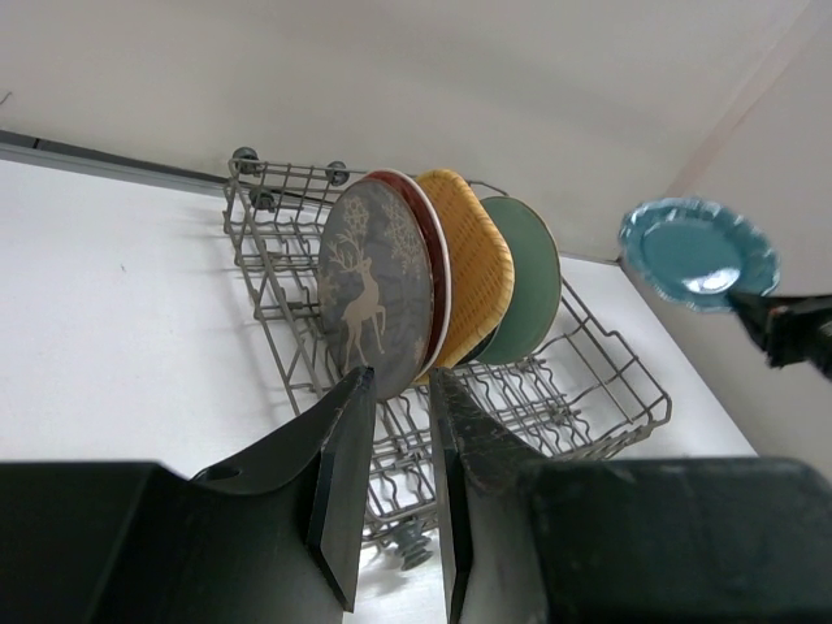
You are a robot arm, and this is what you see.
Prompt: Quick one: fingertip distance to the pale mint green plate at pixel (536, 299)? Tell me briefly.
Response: 41.7 cm away.

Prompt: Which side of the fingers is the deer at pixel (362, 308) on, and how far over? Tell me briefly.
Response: 4.9 cm to the left.

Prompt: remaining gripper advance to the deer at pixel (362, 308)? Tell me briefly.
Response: Close to 23.4 cm.

